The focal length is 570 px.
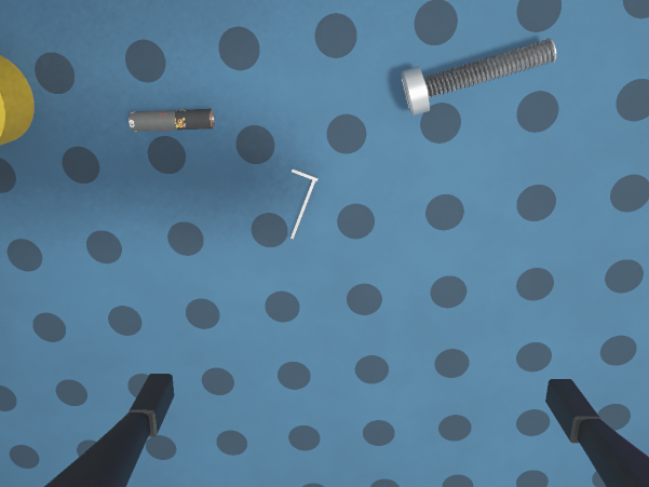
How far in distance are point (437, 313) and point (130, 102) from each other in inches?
8.47

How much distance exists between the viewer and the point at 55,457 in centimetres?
40.2

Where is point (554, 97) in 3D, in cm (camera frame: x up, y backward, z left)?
(7.6, -29.8, -12.0)

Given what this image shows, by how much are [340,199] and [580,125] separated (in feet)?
0.436

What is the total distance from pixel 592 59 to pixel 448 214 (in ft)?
0.348

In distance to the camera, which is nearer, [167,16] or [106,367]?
[167,16]

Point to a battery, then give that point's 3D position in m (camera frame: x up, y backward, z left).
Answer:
(172,120), at (0.065, -0.300, 0.080)

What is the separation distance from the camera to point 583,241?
32.7 centimetres

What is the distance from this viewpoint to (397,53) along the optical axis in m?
0.293

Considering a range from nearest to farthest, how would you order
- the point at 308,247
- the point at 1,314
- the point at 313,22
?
the point at 313,22
the point at 308,247
the point at 1,314

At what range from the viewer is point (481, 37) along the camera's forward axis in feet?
0.948

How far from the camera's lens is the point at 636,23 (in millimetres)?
284

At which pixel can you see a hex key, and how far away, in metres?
[306, 199], 0.321 metres

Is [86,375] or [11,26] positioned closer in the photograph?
[11,26]

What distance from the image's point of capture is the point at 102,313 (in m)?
0.357

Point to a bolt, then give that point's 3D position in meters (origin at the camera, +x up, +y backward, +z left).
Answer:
(472, 73), at (0.083, -0.281, -0.073)

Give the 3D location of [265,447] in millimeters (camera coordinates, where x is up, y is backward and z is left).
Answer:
(-140, -391, 41)

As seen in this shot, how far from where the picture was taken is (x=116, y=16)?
0.958ft

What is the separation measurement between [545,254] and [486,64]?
118 millimetres

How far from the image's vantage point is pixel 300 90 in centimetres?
30.2
